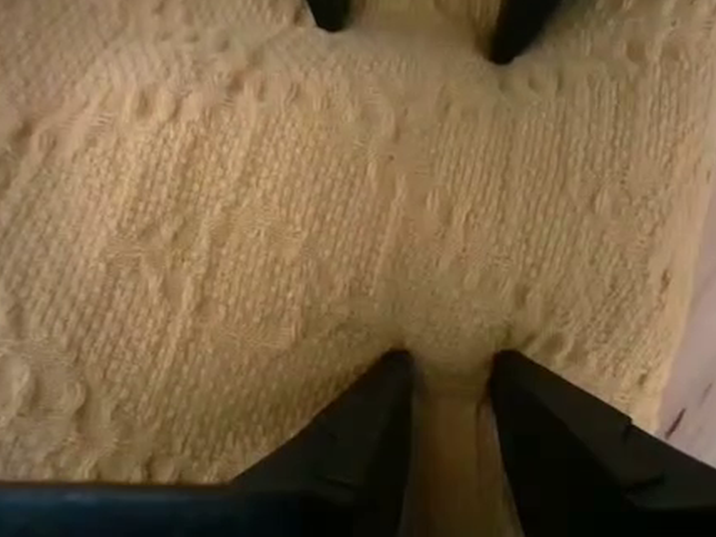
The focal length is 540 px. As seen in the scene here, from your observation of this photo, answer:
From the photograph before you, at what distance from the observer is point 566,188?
10.9 centimetres

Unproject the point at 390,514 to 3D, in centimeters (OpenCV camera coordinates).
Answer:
(0.5, 3.7, 7.9)

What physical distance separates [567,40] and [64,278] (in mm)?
113

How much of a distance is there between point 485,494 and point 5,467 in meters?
0.091

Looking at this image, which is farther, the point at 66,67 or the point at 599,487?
the point at 66,67

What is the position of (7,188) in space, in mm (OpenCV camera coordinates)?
(-68, -15, 108)

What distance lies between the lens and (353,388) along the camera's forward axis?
8.4 centimetres

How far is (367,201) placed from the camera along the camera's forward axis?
10.8 cm

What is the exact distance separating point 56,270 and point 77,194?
15mm

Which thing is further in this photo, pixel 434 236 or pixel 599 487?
pixel 434 236

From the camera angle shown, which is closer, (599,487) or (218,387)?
(599,487)

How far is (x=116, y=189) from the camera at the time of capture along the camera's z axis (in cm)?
10.7

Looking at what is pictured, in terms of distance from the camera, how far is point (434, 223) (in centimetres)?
10.7

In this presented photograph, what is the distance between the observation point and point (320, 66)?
0.111 metres

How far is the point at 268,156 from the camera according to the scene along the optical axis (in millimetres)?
108

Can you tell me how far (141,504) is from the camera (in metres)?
0.035

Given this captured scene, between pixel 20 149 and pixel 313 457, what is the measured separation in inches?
3.47

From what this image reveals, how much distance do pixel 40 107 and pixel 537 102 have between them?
10.0cm

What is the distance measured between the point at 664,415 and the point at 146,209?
0.118m

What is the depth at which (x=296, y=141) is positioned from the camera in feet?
0.357

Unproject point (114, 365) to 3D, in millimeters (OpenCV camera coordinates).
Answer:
(-46, 18, 104)
